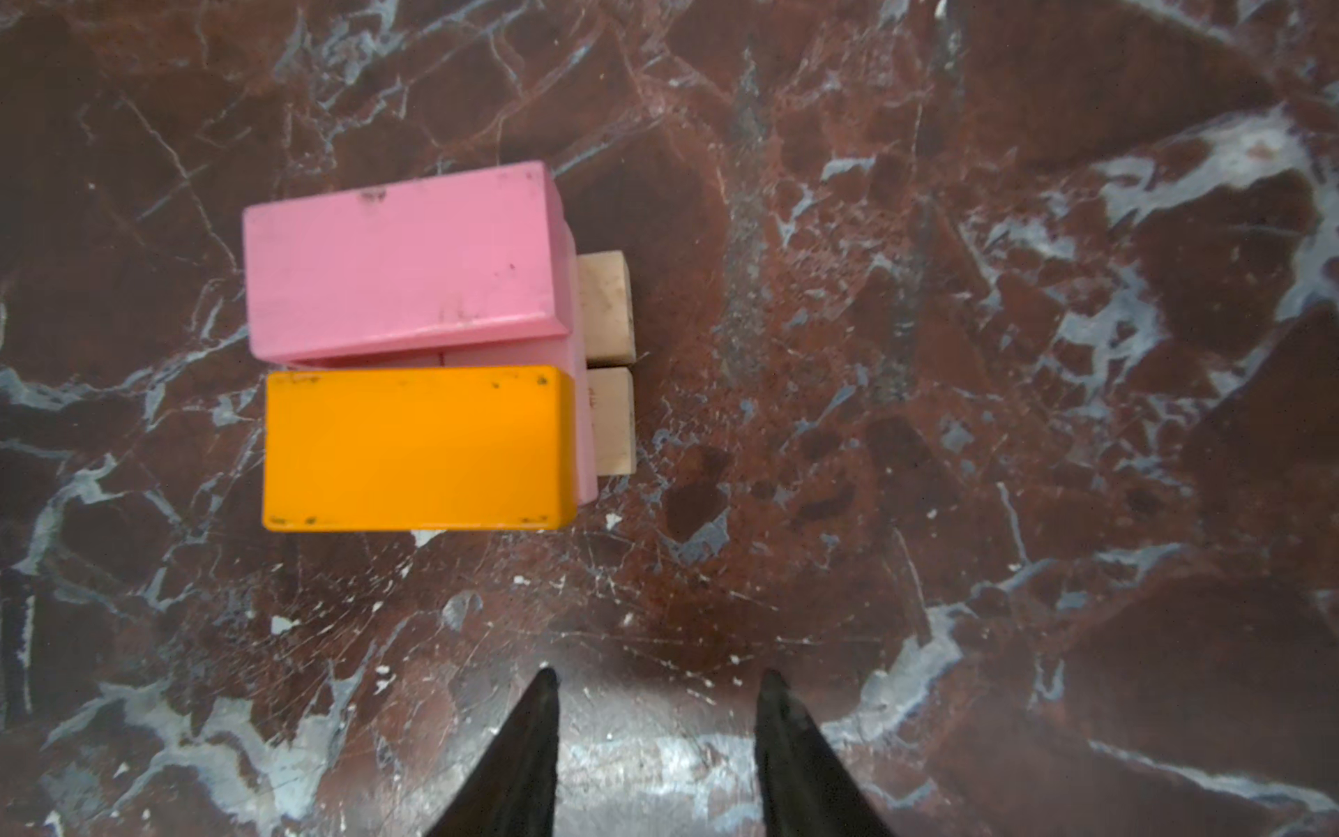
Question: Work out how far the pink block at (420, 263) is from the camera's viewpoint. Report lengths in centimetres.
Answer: 9 centimetres

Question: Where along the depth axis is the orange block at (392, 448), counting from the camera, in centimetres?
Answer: 9 centimetres

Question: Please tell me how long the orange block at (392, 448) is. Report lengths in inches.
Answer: 2 inches

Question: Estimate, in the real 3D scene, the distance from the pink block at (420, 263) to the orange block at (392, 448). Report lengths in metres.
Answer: 0.03 metres

